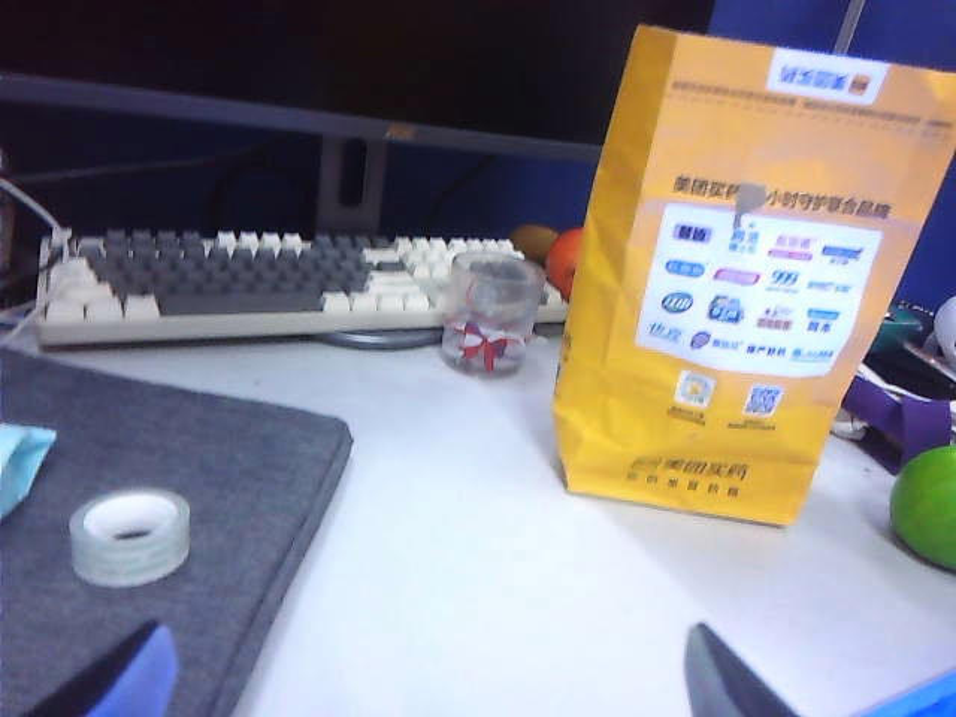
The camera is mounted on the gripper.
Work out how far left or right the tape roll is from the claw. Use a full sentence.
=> The lateral shift required before the jaws line up with the tape roll is 151 millimeters left.
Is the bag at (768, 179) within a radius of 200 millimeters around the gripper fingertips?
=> no
